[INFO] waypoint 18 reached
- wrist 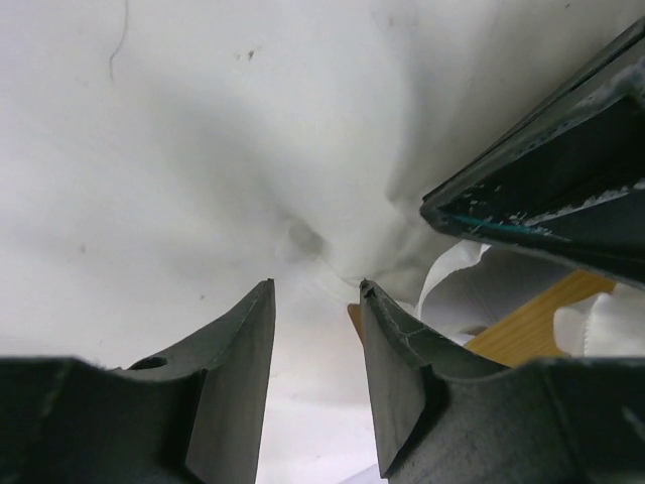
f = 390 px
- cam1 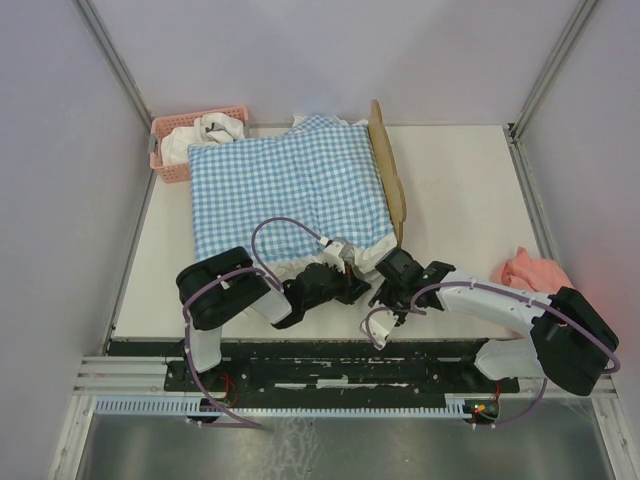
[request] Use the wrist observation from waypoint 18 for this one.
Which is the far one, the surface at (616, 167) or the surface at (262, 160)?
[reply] The surface at (262, 160).
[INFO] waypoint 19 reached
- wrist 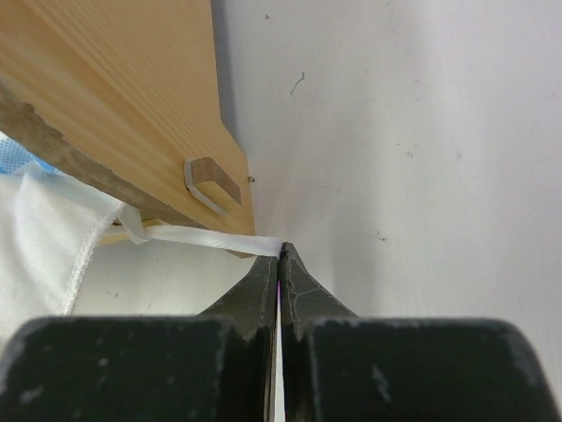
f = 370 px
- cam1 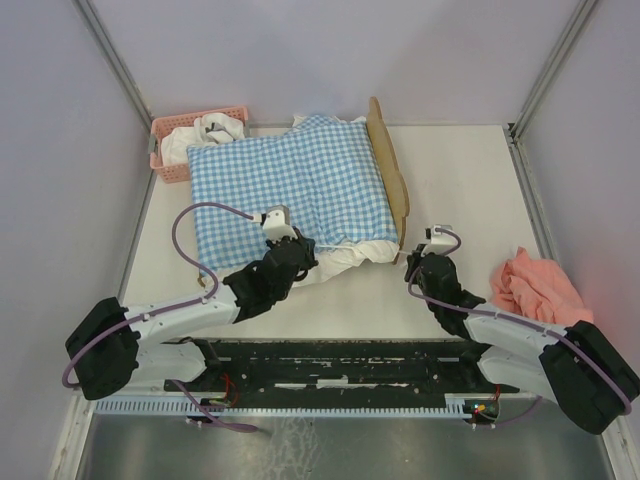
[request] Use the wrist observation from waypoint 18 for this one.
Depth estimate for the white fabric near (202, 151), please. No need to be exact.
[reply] 121 millimetres.
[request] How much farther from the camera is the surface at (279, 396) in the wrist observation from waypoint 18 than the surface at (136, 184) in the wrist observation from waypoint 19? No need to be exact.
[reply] 193 millimetres.
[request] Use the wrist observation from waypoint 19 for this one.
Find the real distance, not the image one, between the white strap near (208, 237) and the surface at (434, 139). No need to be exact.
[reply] 143 millimetres.
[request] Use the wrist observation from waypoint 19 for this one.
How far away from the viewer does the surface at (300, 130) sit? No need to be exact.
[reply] 223 millimetres.
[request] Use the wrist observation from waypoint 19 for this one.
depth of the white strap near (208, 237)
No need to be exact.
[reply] 126 millimetres.
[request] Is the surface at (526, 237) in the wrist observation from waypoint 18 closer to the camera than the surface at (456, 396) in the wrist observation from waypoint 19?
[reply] No.
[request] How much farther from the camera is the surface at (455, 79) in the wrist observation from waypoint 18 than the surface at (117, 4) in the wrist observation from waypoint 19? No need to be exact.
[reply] 30 millimetres.
